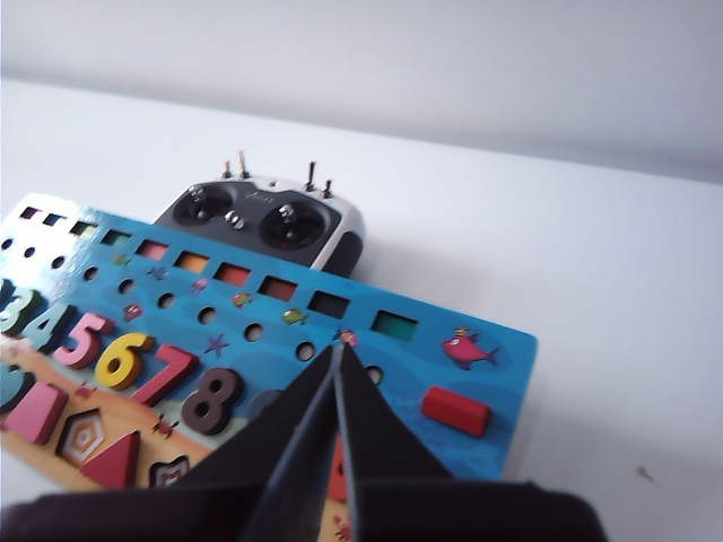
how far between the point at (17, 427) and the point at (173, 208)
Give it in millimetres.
192 millimetres
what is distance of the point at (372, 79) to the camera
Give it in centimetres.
54.8 centimetres
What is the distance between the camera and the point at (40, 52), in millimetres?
766 millimetres
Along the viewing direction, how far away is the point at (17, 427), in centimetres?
32.3 centimetres
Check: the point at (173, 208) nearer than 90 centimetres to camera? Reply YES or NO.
YES
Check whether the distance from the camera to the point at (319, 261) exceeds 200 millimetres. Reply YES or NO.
YES
